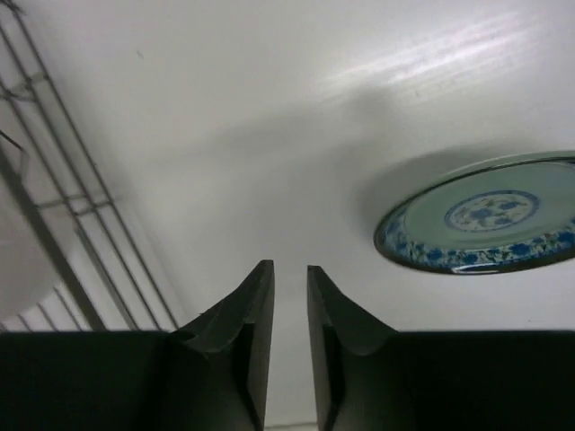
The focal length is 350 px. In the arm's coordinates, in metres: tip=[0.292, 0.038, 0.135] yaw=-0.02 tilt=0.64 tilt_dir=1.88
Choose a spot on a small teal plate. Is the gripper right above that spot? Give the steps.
Small teal plate: pixel (481, 215)
Spot straight below the gripper: (330, 203)
Offset right in the picture ≈ 0.112 m
Offset up in the picture ≈ -0.004 m
Picture right, in the arm's axes = (cos(yaw), sin(yaw)) = (cos(-0.02), sin(-0.02)) = (1.000, -0.020)
Picture up, in the arm's axes = (-sin(yaw), cos(yaw)) = (0.020, 1.000)
Move = offset right × picture right + offset up × picture up = 0.112 × (1.000, -0.020) + (-0.004) × (0.020, 1.000) = (0.112, -0.006) m
Target = tip + move = (0.292, 0.038) + (0.112, -0.006) = (0.404, 0.032) m
Distance to move = √(0.112² + (-0.006)²) = 0.112 m
Lined up (within 0.02 m)? 0.112 ≥ 0.02, so no
